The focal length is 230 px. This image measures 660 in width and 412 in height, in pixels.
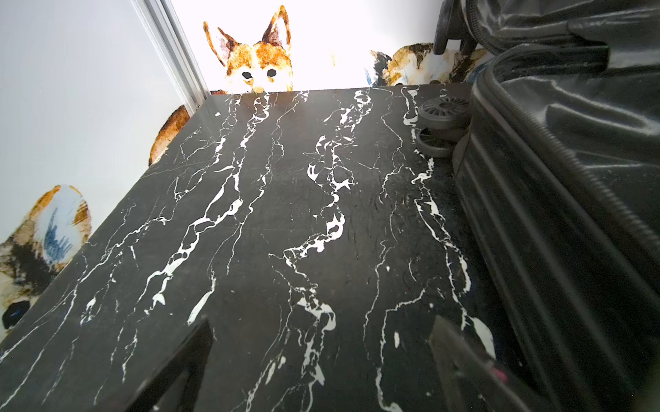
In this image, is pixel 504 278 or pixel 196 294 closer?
pixel 504 278

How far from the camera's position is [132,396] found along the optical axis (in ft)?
0.192

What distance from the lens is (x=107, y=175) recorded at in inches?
11.64

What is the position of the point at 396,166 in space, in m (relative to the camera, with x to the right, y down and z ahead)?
(0.078, -0.035, 0.251)

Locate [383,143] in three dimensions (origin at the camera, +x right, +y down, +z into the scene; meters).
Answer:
(0.071, -0.064, 0.277)

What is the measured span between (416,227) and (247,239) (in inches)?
5.88

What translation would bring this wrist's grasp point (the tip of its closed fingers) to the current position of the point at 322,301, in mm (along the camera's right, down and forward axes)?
(-1, 18, 73)

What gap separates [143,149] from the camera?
1.137 ft

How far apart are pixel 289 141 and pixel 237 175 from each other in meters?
0.078

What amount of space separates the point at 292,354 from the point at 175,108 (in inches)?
16.83

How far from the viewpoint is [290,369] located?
144 mm

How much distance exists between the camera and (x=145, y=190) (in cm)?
26.5

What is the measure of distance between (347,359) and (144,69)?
448mm

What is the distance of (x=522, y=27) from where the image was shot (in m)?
0.190

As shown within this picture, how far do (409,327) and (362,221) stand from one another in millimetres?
86

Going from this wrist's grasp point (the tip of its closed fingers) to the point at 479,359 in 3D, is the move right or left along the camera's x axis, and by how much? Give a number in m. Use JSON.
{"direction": "right", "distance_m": 0.047}

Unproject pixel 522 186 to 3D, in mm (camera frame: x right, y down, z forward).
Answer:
(105, -7, 122)

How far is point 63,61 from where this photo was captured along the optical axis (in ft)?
0.824

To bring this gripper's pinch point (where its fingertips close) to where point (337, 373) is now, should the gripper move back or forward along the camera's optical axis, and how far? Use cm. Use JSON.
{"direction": "forward", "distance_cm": 4.5}

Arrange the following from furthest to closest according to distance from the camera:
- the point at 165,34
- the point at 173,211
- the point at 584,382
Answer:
1. the point at 165,34
2. the point at 173,211
3. the point at 584,382

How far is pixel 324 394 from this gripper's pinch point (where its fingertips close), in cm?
6.8

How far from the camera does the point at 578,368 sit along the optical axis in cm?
9.7

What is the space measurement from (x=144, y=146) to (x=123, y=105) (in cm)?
5.5

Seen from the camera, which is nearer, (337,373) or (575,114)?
(337,373)

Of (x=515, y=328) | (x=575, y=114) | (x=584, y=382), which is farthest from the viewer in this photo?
(x=575, y=114)

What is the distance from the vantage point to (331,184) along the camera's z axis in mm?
242
